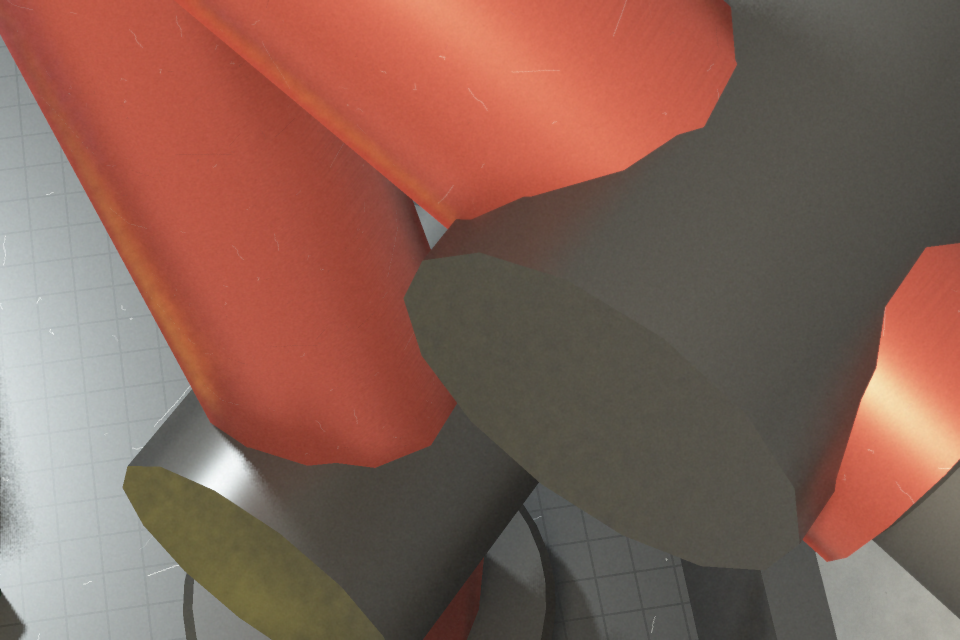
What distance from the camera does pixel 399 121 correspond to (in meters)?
0.50

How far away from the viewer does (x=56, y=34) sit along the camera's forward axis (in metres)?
0.55

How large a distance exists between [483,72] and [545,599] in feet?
1.36

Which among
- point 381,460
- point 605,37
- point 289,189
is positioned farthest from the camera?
point 381,460

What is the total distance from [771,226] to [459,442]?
22.8cm

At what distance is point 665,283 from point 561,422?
0.07 meters

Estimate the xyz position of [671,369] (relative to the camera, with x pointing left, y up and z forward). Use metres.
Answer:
(-0.041, -0.011, 0.486)

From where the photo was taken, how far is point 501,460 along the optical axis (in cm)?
71.5

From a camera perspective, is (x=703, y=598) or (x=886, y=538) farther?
(x=703, y=598)

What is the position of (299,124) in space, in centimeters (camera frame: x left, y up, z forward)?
(4.6, 5.0, 58.4)

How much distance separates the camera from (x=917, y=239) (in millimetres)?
514

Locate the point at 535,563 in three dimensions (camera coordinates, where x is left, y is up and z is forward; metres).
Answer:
(-0.021, -0.094, 0.880)

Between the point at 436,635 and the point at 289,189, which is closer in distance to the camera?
the point at 289,189

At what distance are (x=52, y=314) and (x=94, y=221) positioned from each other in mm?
48

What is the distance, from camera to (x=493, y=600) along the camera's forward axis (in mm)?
872

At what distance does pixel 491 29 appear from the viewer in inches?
19.23

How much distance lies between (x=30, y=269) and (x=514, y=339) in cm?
49.3

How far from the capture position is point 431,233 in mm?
723

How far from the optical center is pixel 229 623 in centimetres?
86.4

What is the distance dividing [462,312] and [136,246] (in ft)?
0.41

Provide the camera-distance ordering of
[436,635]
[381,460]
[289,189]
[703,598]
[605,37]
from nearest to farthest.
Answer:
[605,37] < [289,189] < [381,460] < [436,635] < [703,598]

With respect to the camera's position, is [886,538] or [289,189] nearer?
[886,538]

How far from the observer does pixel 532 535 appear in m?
0.89
